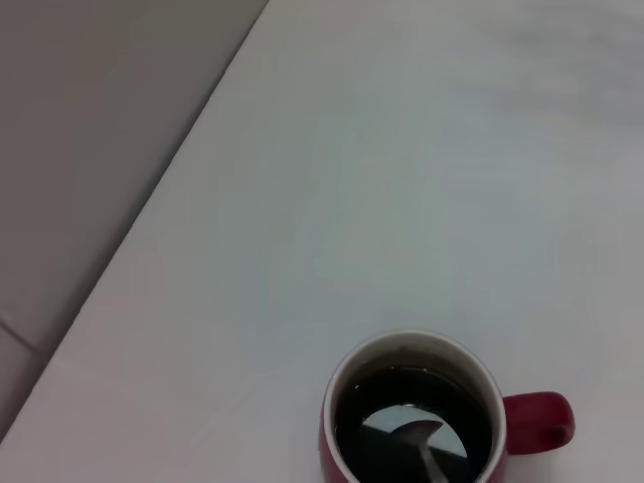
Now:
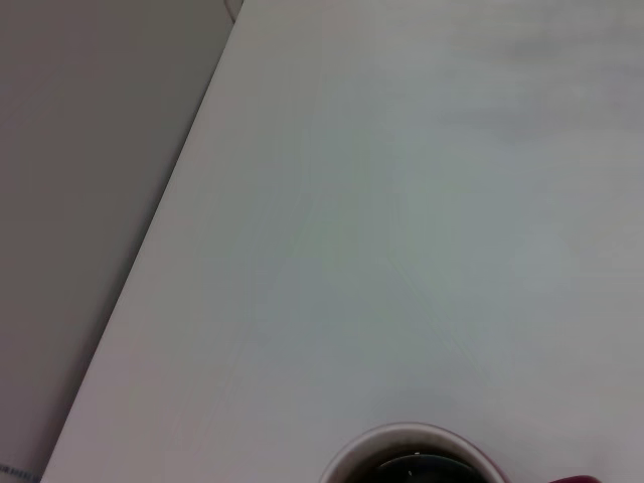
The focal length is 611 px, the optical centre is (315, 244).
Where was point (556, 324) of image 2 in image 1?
[539, 287]
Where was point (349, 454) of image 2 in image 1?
[368, 347]
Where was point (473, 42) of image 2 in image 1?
[500, 38]
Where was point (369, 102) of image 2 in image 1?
[400, 73]
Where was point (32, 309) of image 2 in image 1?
[76, 197]
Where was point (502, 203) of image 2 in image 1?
[507, 180]
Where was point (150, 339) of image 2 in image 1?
[172, 248]
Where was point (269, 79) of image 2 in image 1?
[308, 37]
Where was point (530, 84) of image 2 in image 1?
[545, 83]
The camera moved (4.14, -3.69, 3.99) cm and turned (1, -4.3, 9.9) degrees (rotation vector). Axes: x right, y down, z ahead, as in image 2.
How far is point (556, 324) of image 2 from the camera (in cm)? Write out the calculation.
Same point in image 1: (539, 287)
Lens distortion: small
Without the rotation = (539, 287) rotated by (-1, 4.3, -9.9) degrees = (598, 255)
Shift in y = 255 − 324 = -69 px
Pixels from centre = 255 − 244 = 11 px
Depth = (focal length × move down − pixels from centre × move ahead) ÷ shift = (611 × (-3.69) − 11 × 3.99) ÷ (-69) = (-2254.59 − 43.89) ÷ (-69) = -2298.48 ÷ (-69) = 33.3 cm
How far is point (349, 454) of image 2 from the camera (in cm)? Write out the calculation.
Same point in image 1: (368, 347)
Lens distortion: small
Without the rotation = (368, 347) rotated by (-1, 4.3, -9.9) degrees = (433, 344)
Shift in y = 344 − 454 = -110 px
Pixels from centre = 344 − 244 = 100 px
Depth = (focal length × move down − pixels from centre × move ahead) ÷ shift = (611 × (-3.69) − 100 × 3.99) ÷ (-110) = (-2254.59 − 399) ÷ (-110) = -2653.59 ÷ (-110) = 24.1 cm
